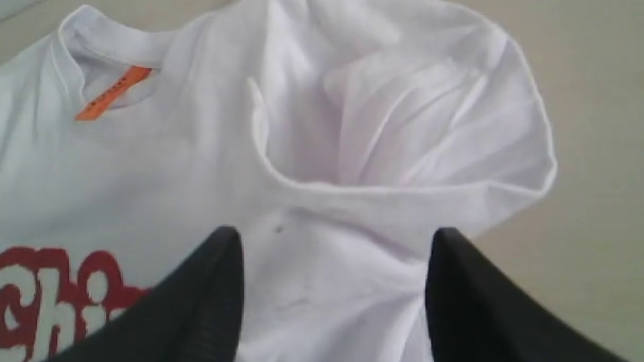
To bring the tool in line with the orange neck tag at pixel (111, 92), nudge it left.
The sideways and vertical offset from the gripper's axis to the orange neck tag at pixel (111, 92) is 5.4 in left and 0.9 in down.
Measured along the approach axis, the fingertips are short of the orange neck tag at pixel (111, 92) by 8.3 in.
